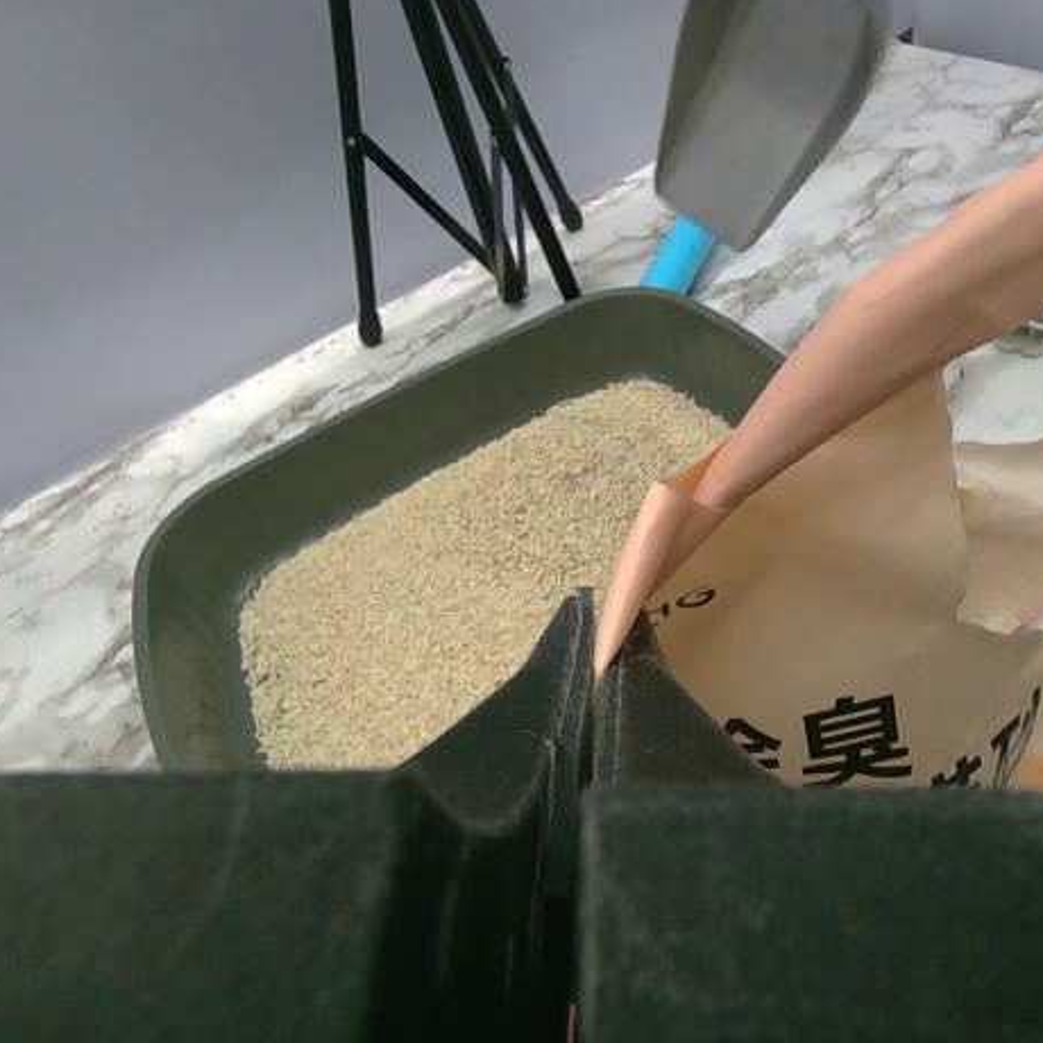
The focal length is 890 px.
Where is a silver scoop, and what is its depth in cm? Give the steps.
Position in the image: (783, 32)
Edge pixels: (671, 72), (855, 113)
Apparent size = √((855 - 671)² + (113 - 72)²) = 189 px
Real size ≈ 7.7 cm
Distance = focal length · real size / apparent size = 890 · 7.7 / 189 = 36.3 cm
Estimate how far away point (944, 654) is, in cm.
17.4
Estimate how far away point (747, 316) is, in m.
0.625
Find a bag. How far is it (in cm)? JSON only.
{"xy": [874, 595], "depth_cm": 16.1}
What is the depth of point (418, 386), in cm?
53.6
